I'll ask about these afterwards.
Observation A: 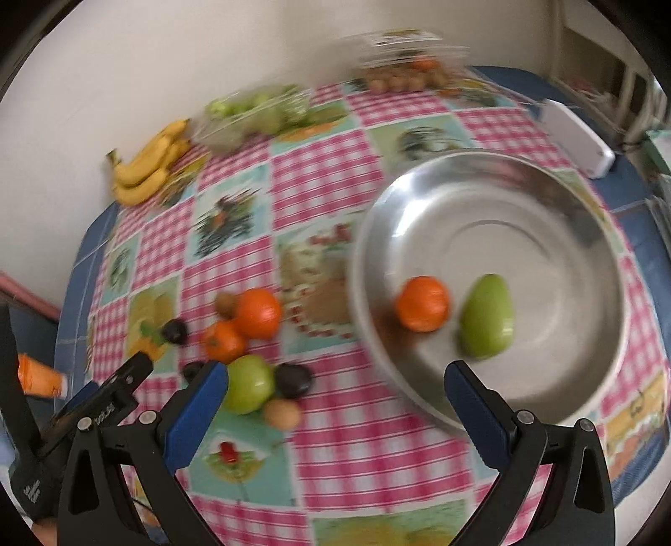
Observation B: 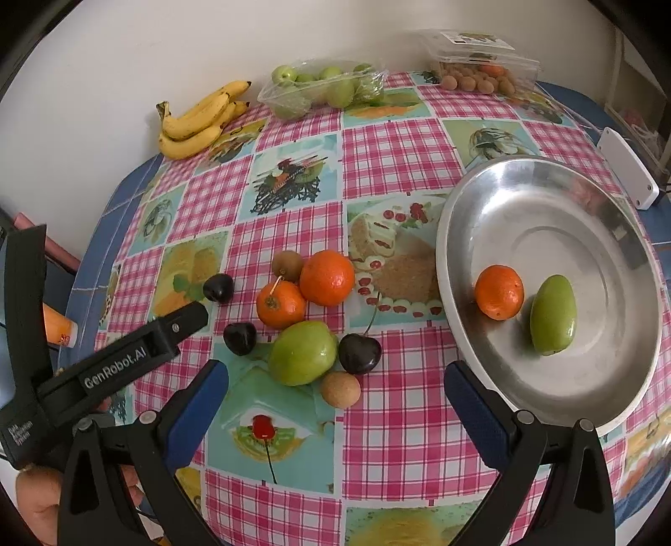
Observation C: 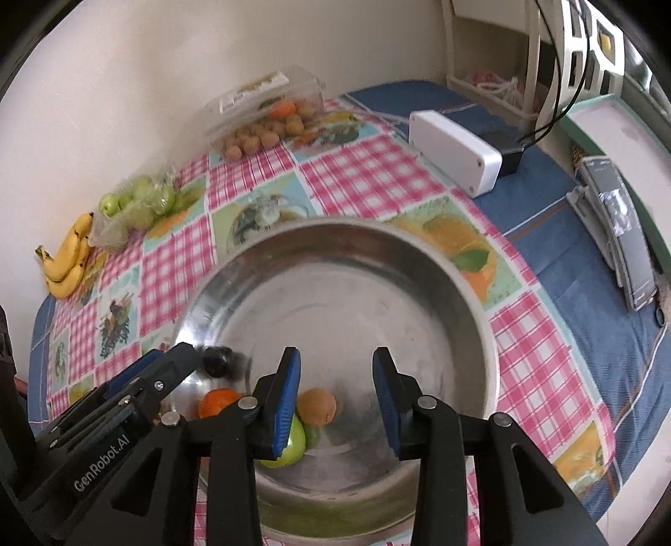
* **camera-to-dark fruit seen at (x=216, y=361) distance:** 17.5 cm
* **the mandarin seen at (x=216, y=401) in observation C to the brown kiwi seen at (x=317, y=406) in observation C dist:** 7.1 cm
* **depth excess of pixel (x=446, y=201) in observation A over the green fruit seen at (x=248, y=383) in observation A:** 4.3 cm
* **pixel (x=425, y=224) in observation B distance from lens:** 20.1 cm
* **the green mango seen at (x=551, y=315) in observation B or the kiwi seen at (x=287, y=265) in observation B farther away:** The kiwi
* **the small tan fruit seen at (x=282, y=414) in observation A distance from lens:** 15.7 cm
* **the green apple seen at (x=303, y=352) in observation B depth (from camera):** 15.4 cm
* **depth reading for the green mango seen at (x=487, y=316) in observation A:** 13.5 cm
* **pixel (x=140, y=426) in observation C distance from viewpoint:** 6.9 cm
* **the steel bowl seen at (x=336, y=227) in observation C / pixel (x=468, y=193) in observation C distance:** 14.3 cm
